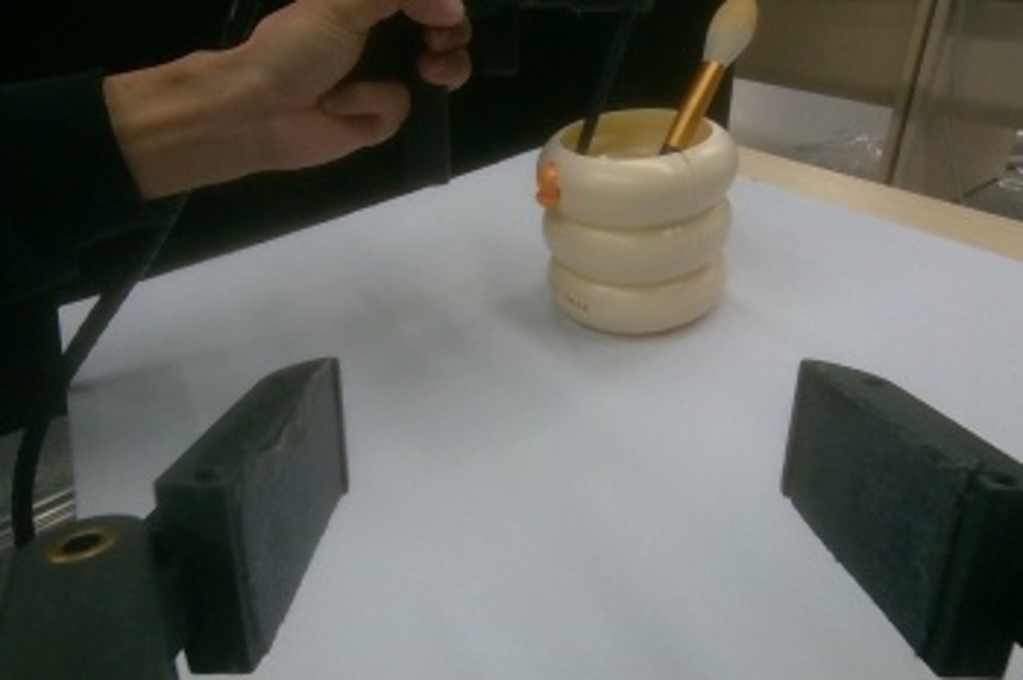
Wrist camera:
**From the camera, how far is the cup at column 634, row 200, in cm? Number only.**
30.4

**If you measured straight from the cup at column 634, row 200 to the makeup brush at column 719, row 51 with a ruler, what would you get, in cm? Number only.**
9.8

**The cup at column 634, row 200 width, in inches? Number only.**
3.8

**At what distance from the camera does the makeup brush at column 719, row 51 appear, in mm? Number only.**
325

